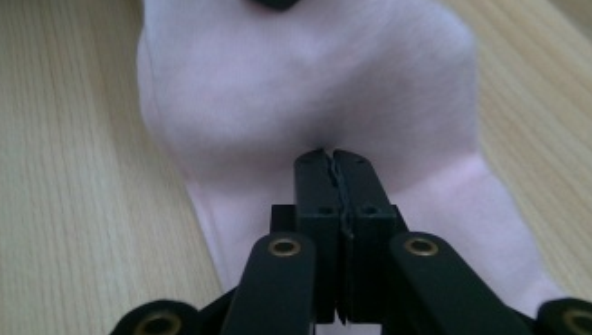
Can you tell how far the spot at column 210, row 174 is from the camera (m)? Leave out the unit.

0.101

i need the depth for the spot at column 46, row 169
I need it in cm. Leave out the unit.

12.2

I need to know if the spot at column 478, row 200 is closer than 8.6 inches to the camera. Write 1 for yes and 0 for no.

1

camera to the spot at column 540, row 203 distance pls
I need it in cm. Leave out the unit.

12.4

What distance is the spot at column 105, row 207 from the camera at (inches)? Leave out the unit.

4.6

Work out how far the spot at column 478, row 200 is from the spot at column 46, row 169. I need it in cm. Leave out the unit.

12.7

